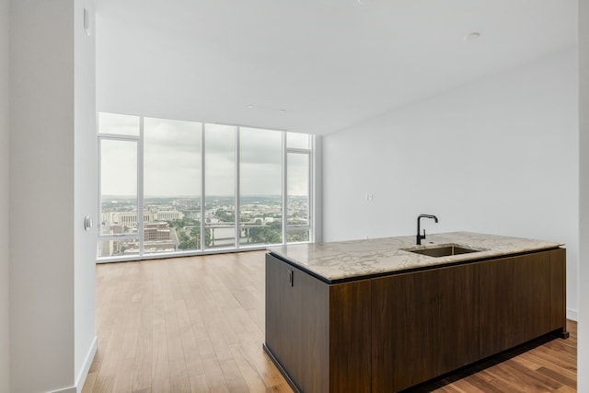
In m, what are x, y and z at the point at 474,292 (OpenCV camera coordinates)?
(1.21, 0.64, 1.96)

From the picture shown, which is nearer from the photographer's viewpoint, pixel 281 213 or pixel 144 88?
pixel 144 88

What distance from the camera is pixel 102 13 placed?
2.29m

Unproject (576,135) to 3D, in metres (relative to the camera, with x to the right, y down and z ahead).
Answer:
(2.75, -0.59, 2.85)

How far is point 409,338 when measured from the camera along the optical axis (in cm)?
170

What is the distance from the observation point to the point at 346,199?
651cm

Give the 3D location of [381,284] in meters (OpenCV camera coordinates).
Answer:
(0.48, 0.49, 1.61)

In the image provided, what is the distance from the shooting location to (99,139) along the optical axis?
5383mm

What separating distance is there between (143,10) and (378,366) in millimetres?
2962

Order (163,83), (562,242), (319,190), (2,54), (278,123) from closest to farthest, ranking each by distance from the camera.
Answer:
(2,54) < (562,242) < (163,83) < (278,123) < (319,190)

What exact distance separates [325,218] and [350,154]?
1832 millimetres

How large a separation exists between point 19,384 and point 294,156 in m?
6.18

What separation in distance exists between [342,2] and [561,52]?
2449 millimetres

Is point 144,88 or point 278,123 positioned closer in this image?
point 144,88

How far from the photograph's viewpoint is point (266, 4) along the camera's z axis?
2.21m

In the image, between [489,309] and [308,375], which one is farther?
[489,309]

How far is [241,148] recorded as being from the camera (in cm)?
650

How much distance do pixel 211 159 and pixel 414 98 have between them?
4072mm

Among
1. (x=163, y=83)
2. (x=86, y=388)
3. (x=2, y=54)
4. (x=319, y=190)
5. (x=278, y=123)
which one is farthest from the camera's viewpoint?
(x=319, y=190)

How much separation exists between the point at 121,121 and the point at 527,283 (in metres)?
6.40

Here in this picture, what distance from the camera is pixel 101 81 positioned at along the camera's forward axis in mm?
3672

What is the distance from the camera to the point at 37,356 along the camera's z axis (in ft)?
5.41

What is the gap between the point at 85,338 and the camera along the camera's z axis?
6.64 ft
